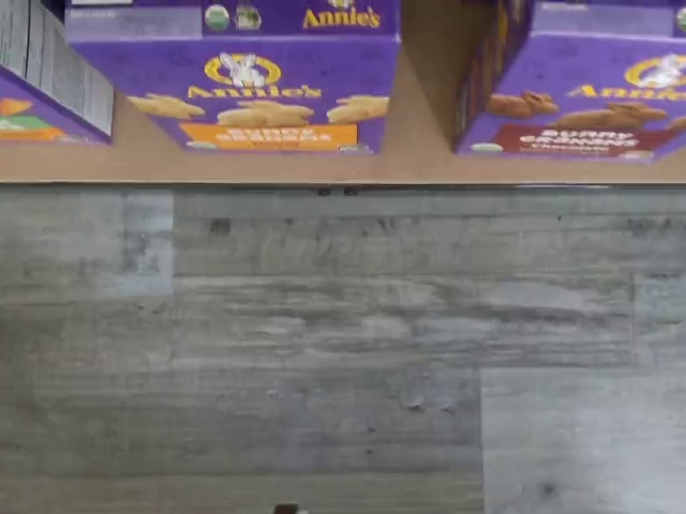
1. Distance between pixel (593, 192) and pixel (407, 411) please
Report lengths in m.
0.233 meters
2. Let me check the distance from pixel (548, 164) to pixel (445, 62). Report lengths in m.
0.103 meters
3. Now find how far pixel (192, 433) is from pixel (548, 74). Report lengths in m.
0.376 meters
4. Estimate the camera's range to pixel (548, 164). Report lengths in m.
0.459 meters
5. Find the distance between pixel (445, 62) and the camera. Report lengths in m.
0.464 meters
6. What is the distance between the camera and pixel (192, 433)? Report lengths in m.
0.515 meters
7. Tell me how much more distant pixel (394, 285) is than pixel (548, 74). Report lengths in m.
0.221 meters
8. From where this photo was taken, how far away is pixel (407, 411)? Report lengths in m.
0.516 meters
